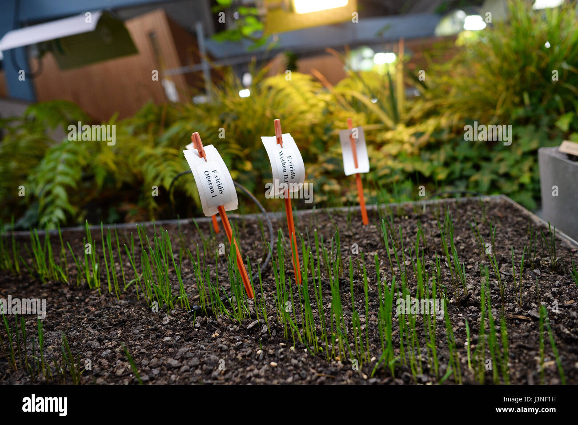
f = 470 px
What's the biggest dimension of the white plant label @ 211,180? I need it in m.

0.081 metres

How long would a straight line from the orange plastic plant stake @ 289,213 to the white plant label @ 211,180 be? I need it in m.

0.108 metres

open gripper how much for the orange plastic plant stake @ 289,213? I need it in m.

0.008 metres

